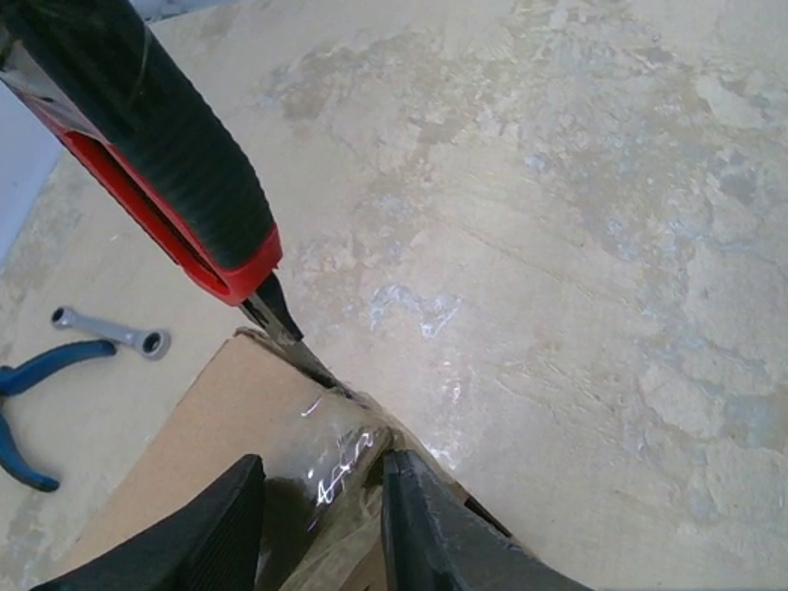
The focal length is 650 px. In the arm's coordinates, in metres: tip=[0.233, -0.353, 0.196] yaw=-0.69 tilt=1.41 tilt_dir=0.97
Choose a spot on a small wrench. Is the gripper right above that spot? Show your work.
Small wrench: at (151, 342)
Going straight down, the gripper lands at: (331, 462)
Gap right in the image ≈ -0.245 m
Gap up in the image ≈ 0.193 m
Image right, in the arm's axes = (cos(yaw), sin(yaw)) = (cos(-0.69), sin(-0.69)) = (0.771, -0.637)
Image up, in the arm's axes = (-sin(yaw), cos(yaw)) = (0.637, 0.771)
Move = gap right × image right + gap up × image up = -0.245 × (0.771, -0.637) + 0.193 × (0.637, 0.771) = (-0.066, 0.305) m
New position = tip + move = (0.233, -0.353) + (-0.066, 0.305) = (0.167, -0.048) m
Length of the move = √((-0.066)² + 0.305²) = 0.312 m
Lined up (within 0.02 m)? 0.312 ≥ 0.02, so no
